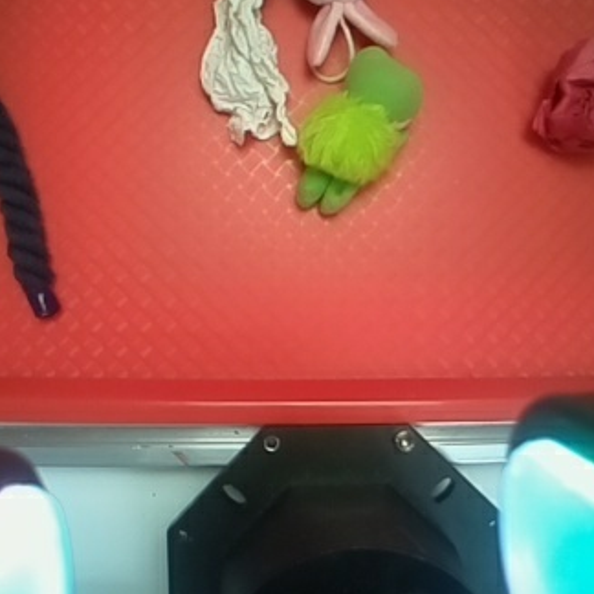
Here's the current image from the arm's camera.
Quick check: width of the green fuzzy toy? Use a full sentence. Answer: To grasp the green fuzzy toy, the gripper must open about 42 millimetres.
Give me a length estimate for the green fuzzy toy. Use a full sentence. Answer: Based on the photo, the length of the green fuzzy toy is estimated at 78 millimetres.
